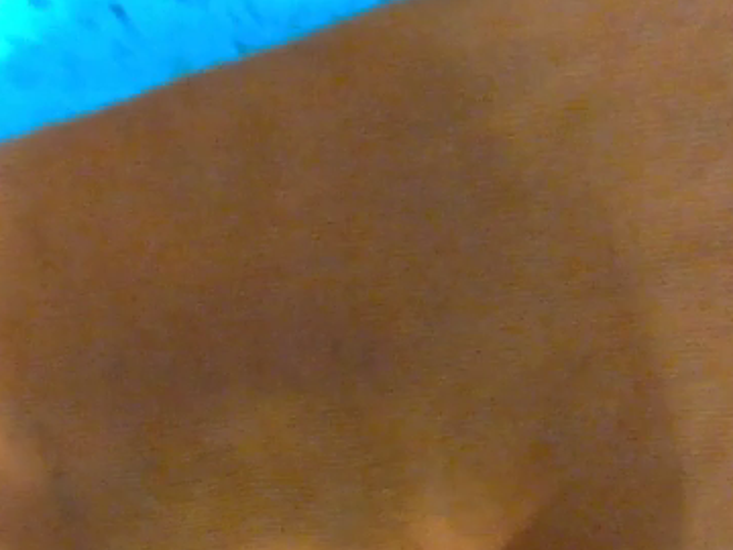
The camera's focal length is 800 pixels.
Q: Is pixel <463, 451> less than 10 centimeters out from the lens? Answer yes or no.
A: Yes.
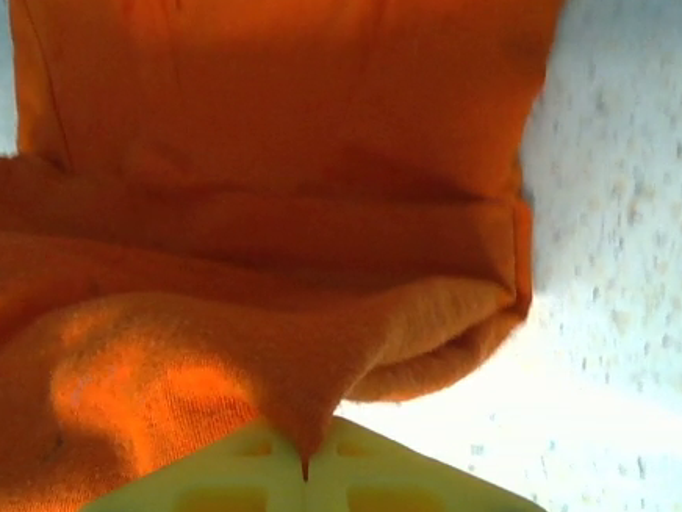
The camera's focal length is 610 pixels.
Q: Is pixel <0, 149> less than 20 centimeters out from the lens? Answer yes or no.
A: No.
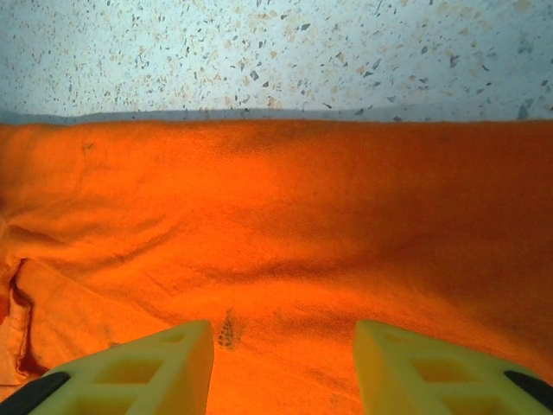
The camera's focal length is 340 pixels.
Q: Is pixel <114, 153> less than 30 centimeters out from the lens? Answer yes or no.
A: Yes.
